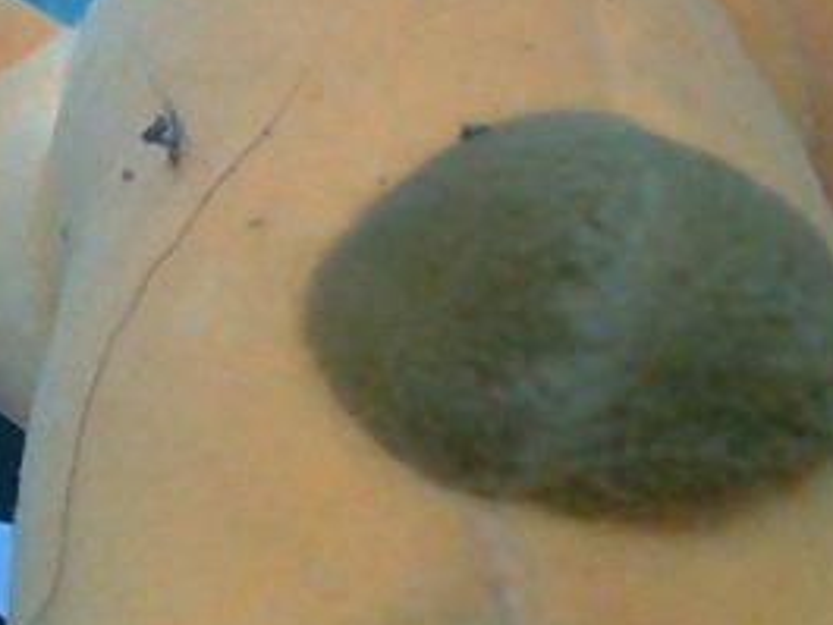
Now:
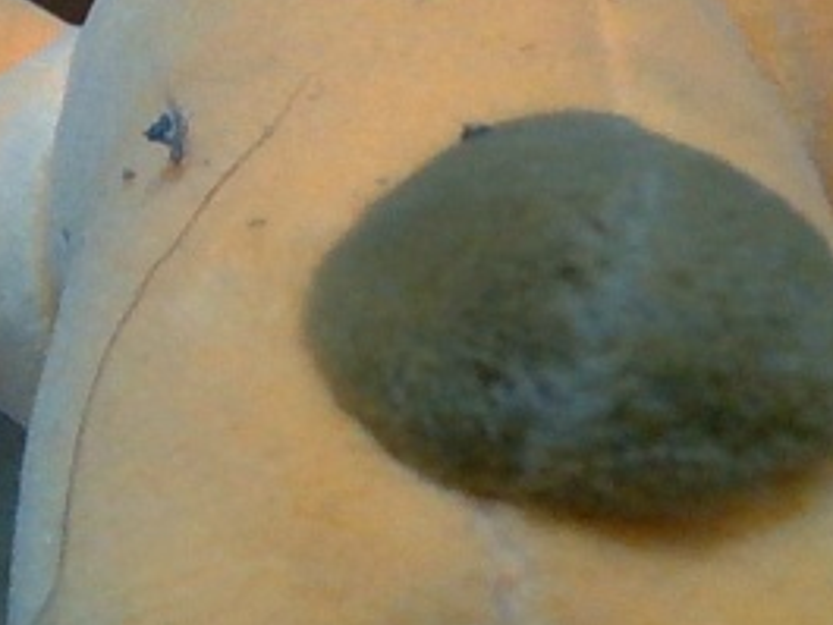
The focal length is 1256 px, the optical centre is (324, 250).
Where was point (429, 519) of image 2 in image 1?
moved
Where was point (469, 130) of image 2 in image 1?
moved
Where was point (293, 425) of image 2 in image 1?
moved
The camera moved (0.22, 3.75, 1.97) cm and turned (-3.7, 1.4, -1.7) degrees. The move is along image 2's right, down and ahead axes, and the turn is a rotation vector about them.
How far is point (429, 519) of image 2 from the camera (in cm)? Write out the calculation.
Match in image 1: it moved, so can't triangulate
Depth ≈ 5.7 cm
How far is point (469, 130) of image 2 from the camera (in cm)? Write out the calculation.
Match in image 1: it moved, so can't triangulate
Depth ≈ 6.6 cm
